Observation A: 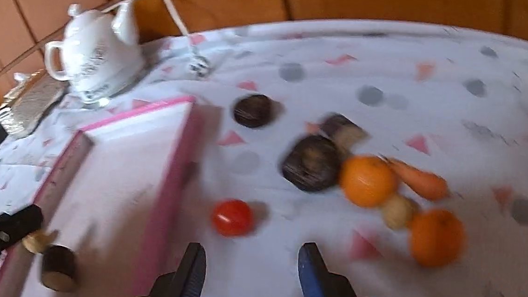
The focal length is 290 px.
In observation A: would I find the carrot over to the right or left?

right

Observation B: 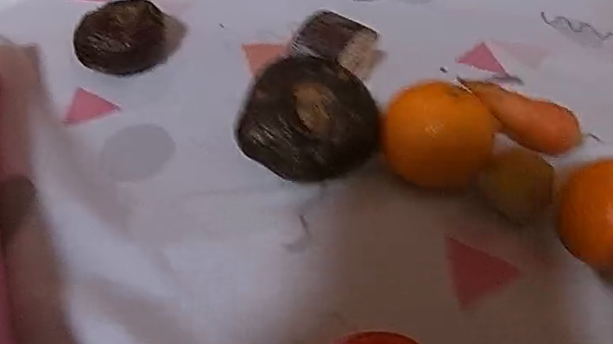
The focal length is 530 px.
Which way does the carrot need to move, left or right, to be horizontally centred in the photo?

left

